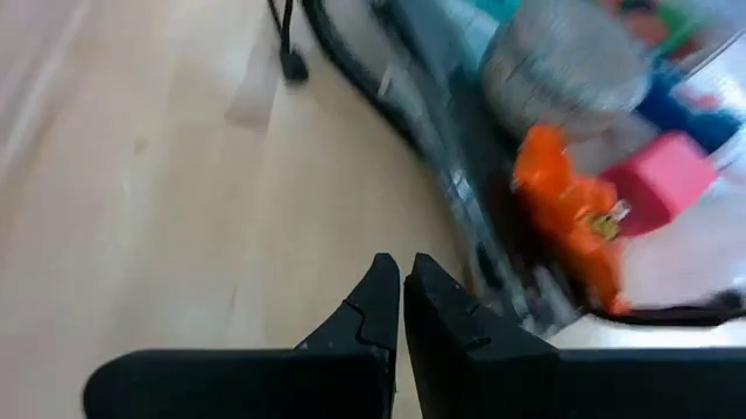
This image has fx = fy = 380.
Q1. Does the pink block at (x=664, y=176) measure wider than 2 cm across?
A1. Yep.

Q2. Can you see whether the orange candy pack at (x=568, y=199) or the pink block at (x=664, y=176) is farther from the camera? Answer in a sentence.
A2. I'd go with the pink block.

